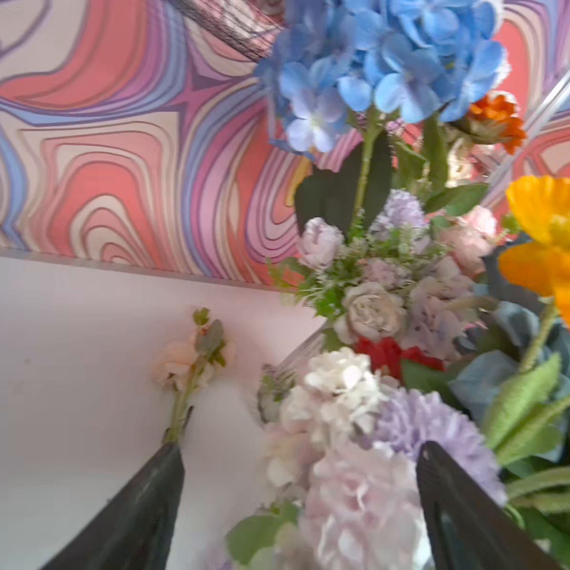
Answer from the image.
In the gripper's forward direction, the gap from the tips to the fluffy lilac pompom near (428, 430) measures 0.029 m.
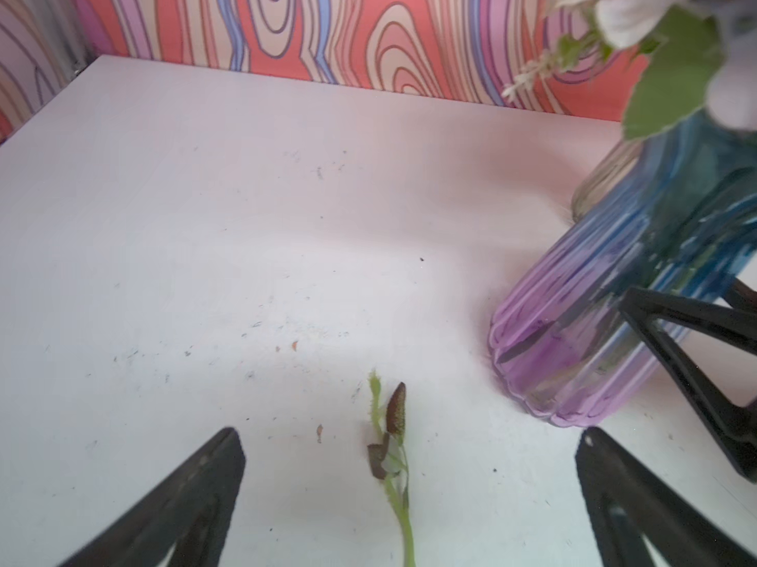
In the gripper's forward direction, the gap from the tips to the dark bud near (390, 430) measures 0.098 m.
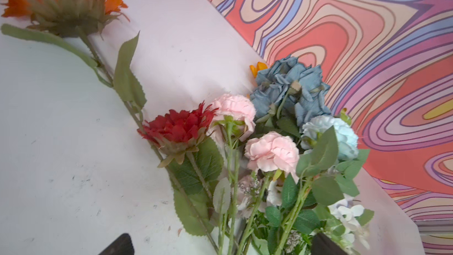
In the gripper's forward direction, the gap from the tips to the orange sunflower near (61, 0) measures 0.149 m.
